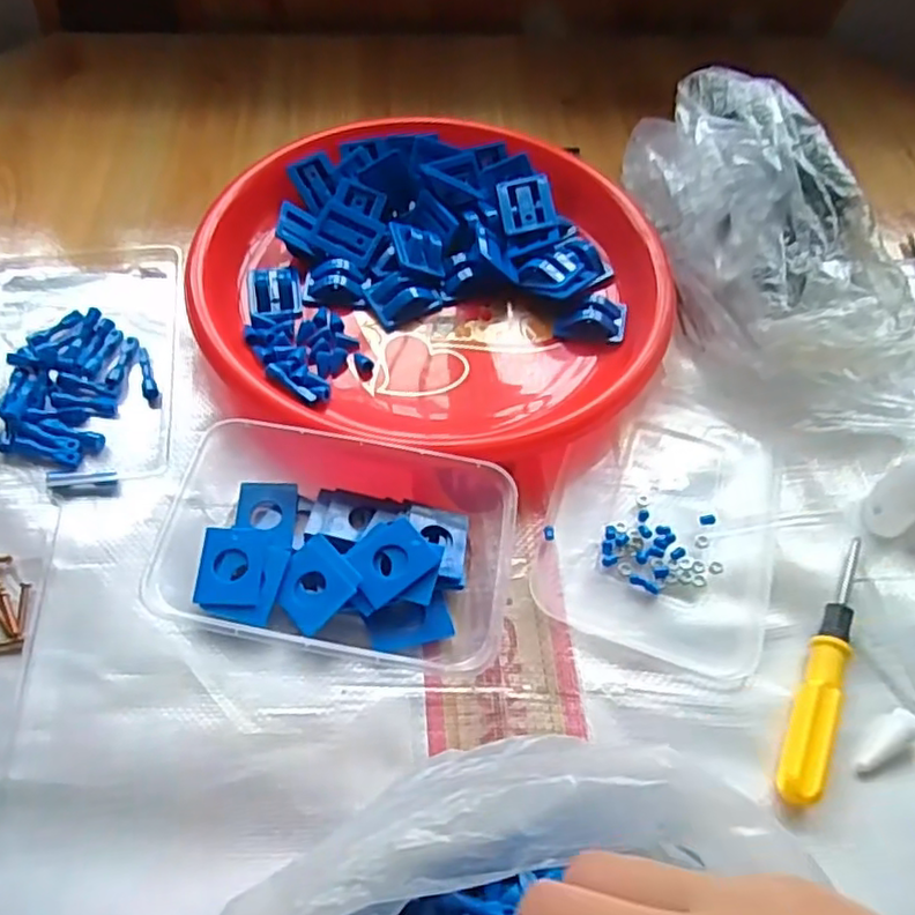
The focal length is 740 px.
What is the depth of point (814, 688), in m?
0.35
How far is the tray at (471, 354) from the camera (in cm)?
48.8
